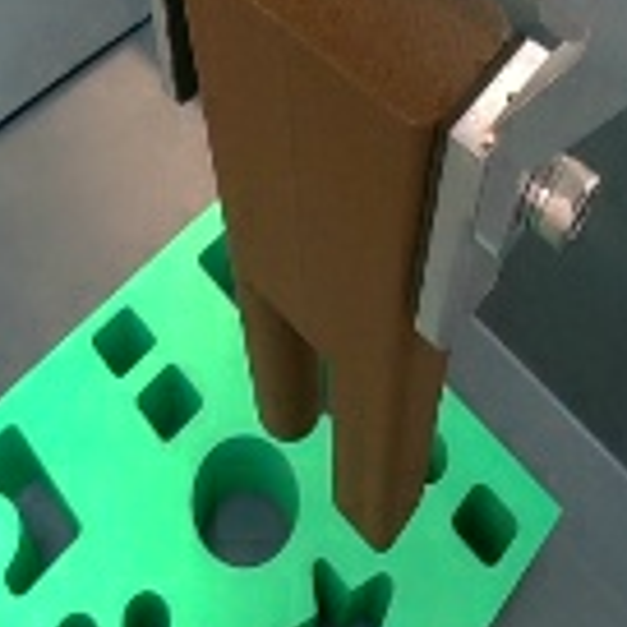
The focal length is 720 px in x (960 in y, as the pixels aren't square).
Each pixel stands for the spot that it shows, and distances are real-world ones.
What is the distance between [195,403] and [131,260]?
0.395 ft

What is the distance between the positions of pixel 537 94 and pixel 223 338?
305mm

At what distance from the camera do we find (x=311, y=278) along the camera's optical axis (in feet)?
0.513

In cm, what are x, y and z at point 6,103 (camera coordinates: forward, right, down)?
(51.8, -22.6, -11.6)

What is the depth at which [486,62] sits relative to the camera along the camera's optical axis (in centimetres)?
10.9

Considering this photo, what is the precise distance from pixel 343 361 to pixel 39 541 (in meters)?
0.275

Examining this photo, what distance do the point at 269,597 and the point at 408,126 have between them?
0.258 metres

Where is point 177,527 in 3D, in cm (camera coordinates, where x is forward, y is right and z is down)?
(34.4, -6.6, 7.8)

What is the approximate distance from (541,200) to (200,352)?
11.54 inches

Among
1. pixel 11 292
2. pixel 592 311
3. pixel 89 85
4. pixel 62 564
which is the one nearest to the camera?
pixel 62 564

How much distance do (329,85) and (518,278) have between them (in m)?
0.345

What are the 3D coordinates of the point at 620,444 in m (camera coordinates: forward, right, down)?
(0.430, 0.180, 0.058)

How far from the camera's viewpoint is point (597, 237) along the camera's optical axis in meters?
0.393

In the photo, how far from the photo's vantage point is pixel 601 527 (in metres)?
0.414

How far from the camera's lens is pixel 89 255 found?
0.473 m

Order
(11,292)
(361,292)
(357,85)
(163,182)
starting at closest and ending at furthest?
(357,85), (361,292), (11,292), (163,182)

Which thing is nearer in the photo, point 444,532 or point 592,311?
point 444,532

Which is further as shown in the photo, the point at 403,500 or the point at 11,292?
the point at 11,292

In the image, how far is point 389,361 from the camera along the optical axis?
0.500 feet

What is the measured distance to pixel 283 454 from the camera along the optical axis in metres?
0.366

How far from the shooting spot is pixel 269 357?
0.208 meters

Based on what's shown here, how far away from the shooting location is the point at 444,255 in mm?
121

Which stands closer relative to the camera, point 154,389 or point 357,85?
point 357,85
